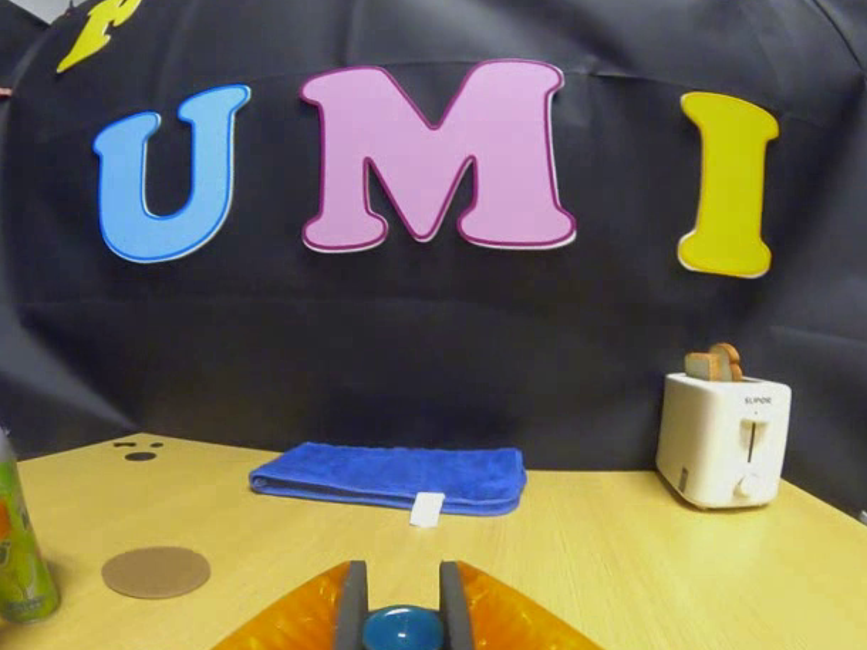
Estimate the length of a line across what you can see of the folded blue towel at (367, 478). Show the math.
Physical span: about 37.1 cm
Edge pixels: (250, 475), (525, 483)
Apparent span = sqrt((525 - 250)^2 + (483 - 475)^2) = 275 px
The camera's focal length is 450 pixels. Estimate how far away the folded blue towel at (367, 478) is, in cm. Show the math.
Depth = focal length * physical span / apparent span = 450 * 37.1 / 275 = 60.7 cm
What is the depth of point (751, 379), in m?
0.526
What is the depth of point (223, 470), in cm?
66.9
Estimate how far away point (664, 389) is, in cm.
61.9
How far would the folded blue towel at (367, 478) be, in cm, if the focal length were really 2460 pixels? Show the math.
Depth = focal length * physical span / apparent span = 2460 * 37.1 / 275 = 331.9 cm
